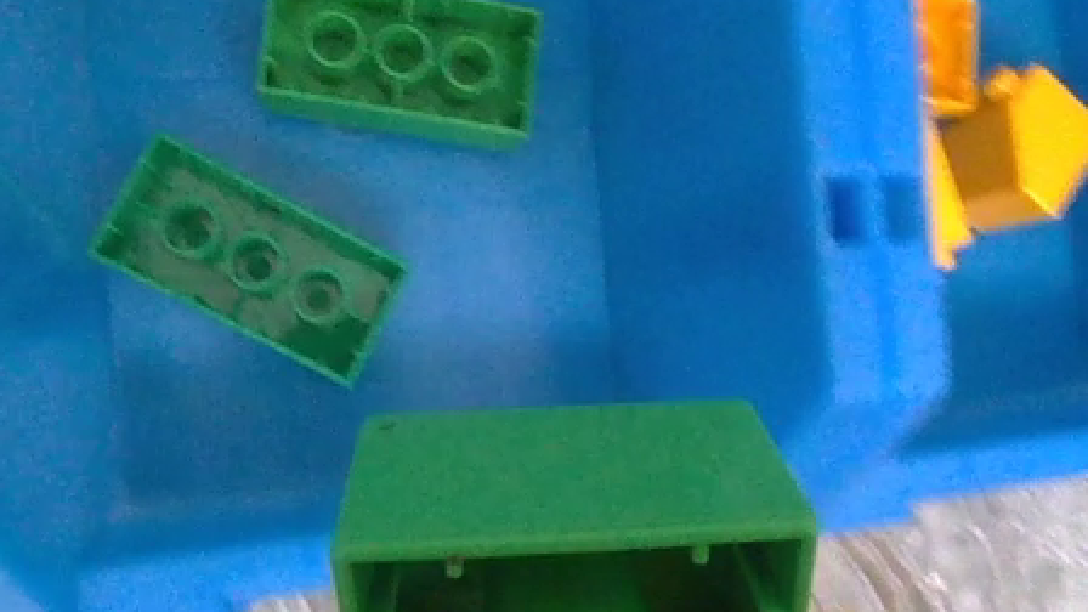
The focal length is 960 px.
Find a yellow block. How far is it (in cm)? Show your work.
Pixel: (1021, 154)
Edges: (973, 114), (1069, 200)
Span in the image = sqrt((1069 - 973)**2 + (200 - 114)**2) = 129 px
Real span ~ 3.5 cm
Distance from the camera = focal length * real span / span in the image = 960 * 3.5 / 129 = 26.0 cm
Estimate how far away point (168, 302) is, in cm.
23.2
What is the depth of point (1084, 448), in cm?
23.6
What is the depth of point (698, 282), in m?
0.204
